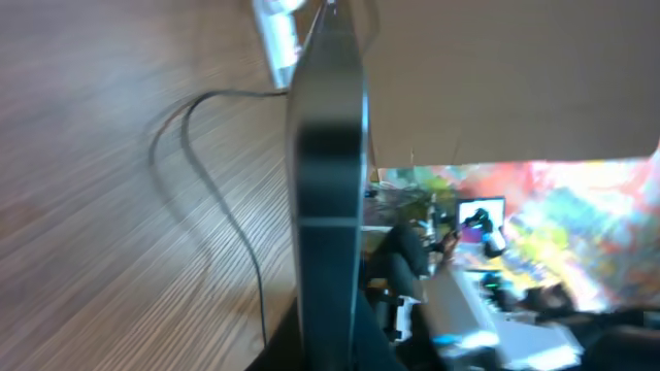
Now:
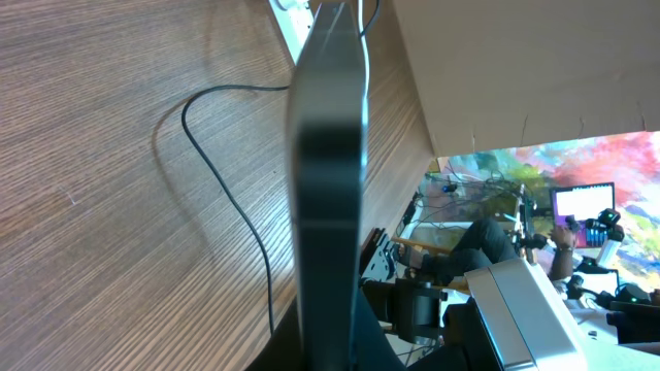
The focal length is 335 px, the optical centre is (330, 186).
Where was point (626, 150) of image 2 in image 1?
[515, 170]
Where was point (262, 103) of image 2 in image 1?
[241, 108]
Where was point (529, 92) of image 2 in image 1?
[462, 119]
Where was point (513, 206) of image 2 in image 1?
[425, 214]
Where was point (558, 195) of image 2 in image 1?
[462, 205]
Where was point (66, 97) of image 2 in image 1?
[49, 88]
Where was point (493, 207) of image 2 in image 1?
[408, 214]
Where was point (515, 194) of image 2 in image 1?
[427, 202]
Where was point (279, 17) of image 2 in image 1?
[263, 21]
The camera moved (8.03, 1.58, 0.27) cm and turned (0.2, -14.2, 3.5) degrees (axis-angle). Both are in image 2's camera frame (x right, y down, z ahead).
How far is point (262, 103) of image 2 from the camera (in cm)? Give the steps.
In image 1: (241, 108)
Lens distortion: small
Corrected for the turn = (241, 108) rotated by (-0.2, 14.2, -3.5) degrees = (322, 115)
Parallax in x = 322 − 262 = 60 px
Pixels from centre = 322 − 330 = -8 px
Depth = (focal length × move right − pixels from centre × move ahead) / parallax = (335 × 8.03 − (-8) × 0.27) / 60 = (2690.05 − (-2.16)) / 60 = 2692.21 / 60 = 44.9 cm
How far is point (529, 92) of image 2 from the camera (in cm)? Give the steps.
In image 1: (462, 119)
Lens distortion: small
Corrected for the turn = (462, 119) rotated by (-0.2, 14.2, -3.5) degrees = (565, 99)
Parallax in x = 565 − 529 = 36 px
Pixels from centre = 565 − 330 = 235 px
Depth = (focal length × move right − pixels from centre × move ahead) / parallax = (335 × 8.03 − 235 × 0.27) / 36 = (2690.05 − 63.45) / 36 = 2626.6 / 36 = 73.0 cm
